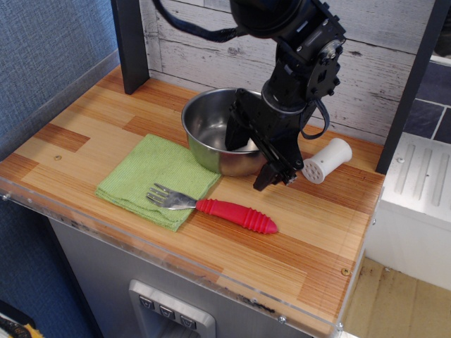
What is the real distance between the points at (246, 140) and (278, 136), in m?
0.070
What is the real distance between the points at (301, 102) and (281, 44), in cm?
9.4
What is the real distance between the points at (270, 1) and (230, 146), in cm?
23.6
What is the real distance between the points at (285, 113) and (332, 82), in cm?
4.5
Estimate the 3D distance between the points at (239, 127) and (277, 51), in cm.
10.1
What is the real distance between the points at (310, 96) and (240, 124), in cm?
9.7
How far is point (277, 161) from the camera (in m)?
0.397
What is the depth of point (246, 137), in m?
0.454
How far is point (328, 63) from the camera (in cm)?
31.2
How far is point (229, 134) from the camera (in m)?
0.437
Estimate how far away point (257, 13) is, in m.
0.225
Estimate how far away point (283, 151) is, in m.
0.388
